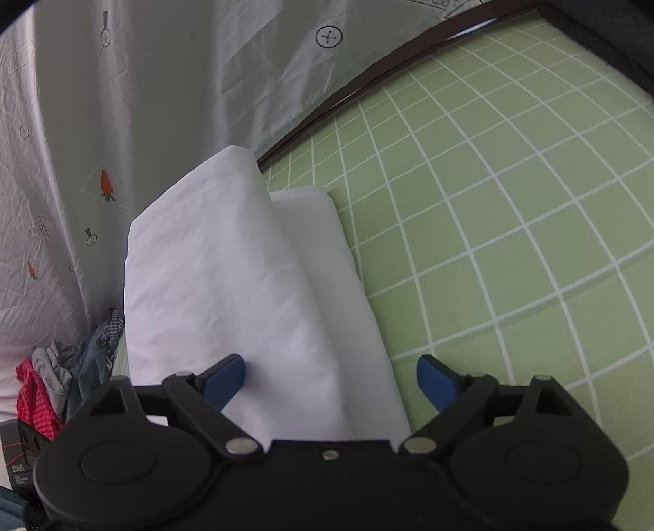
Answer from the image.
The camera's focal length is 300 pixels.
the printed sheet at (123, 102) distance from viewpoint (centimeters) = 28.0
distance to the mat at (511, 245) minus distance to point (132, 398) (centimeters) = 9.0
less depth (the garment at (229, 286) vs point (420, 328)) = garment at (229, 286)
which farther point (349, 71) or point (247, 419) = point (349, 71)
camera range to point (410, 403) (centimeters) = 16.1
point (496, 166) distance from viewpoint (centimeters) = 18.5
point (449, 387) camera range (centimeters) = 10.2
